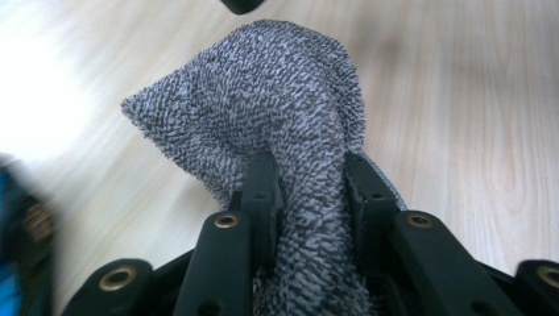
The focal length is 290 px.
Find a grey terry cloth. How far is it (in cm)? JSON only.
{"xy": [263, 95], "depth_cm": 9.0}
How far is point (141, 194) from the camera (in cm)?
15.2
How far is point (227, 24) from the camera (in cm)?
22.6
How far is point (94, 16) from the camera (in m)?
0.221
